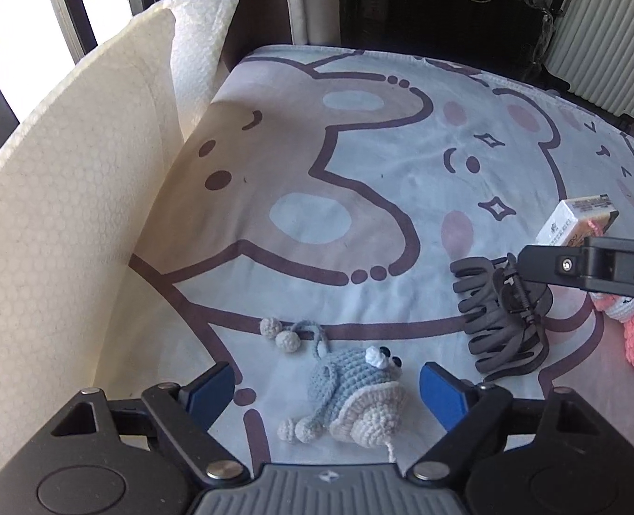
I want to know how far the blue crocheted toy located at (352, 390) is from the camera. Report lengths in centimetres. 16.8 centimetres
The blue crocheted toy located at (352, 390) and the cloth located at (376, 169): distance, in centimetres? 20.4 centimetres
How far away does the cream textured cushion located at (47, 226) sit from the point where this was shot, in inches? 6.2 inches
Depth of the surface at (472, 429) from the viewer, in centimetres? 7.0 centimetres
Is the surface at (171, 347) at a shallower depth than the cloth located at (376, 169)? yes
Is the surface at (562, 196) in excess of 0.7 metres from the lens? no
